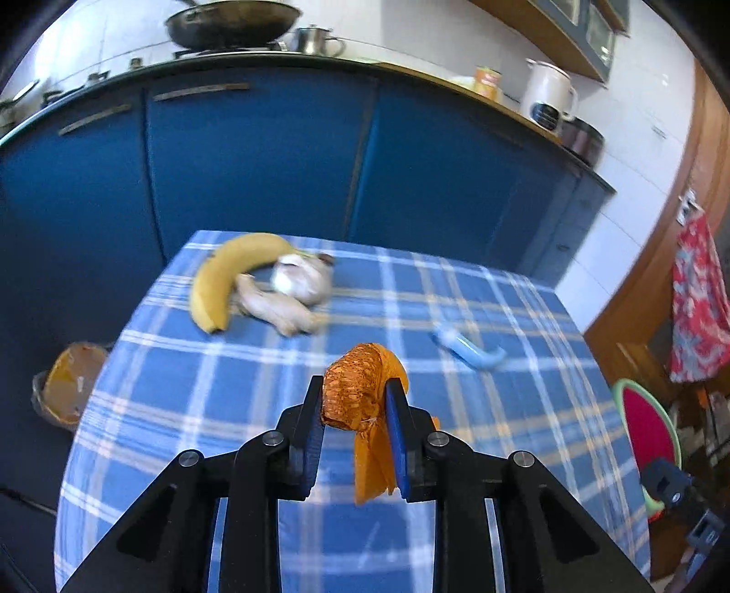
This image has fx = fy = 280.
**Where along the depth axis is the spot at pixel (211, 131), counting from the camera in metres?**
0.330 m

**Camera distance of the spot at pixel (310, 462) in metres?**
0.071 m

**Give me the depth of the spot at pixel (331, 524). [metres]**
0.134 m

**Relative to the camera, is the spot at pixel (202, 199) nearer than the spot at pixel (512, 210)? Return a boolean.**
true

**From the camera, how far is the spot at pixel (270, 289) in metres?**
0.270 m

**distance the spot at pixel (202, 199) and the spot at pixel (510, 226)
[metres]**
0.825 m

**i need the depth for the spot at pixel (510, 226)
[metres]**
0.756 m

